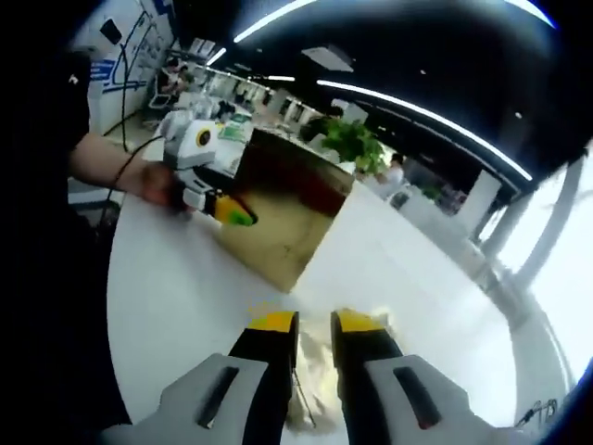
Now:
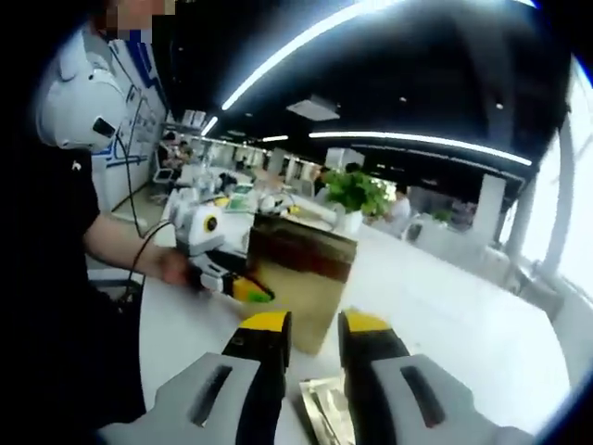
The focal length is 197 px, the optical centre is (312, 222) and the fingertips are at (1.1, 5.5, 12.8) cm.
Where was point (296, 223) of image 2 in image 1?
[294, 145]
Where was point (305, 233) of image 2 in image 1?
[302, 156]
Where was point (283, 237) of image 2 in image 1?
[278, 157]
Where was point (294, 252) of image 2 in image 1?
[287, 174]
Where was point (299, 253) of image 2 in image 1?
[293, 176]
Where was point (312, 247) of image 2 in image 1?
[308, 171]
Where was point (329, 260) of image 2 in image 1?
[323, 189]
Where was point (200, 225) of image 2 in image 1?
[193, 137]
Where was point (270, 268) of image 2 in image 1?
[257, 189]
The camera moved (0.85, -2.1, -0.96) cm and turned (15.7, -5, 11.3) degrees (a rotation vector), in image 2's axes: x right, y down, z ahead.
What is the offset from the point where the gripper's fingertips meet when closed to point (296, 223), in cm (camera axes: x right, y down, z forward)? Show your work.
Same point in image 1: (294, 145)
Lens distortion: too large to triangulate
Depth by eye ≈ 21.5 cm
Right of the camera = (x − centre x) × depth ÷ focal length = (296 − 312) × 21.5 ÷ 197 = -1.7 cm
Down from the camera = (y − centre y) × depth ÷ focal length = (223 − 222) × 21.5 ÷ 197 = 0.1 cm
Offset = (right, down, depth) − fingertips = (-1.7, 0.1, 21.5) − (1.1, 5.5, 12.8) = (-2.8, -5.4, 8.7) cm
Would the fingertips close on that exact spot? no
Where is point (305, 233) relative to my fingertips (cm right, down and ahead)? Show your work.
Same point in image 1: (302, 156)
Lens distortion: too large to triangulate
Depth by eye ≈ 20.8 cm
Right of the camera = (x − centre x) × depth ÷ focal length = (305 − 312) × 20.8 ÷ 197 = -0.7 cm
Down from the camera = (y − centre y) × depth ÷ focal length = (233 − 222) × 20.8 ÷ 197 = 1.2 cm
Offset = (right, down, depth) − fingertips = (-0.7, 1.2, 20.8) − (1.1, 5.5, 12.8) = (-1.8, -4.3, 8.0) cm
Would the fingertips close on that exact spot? no
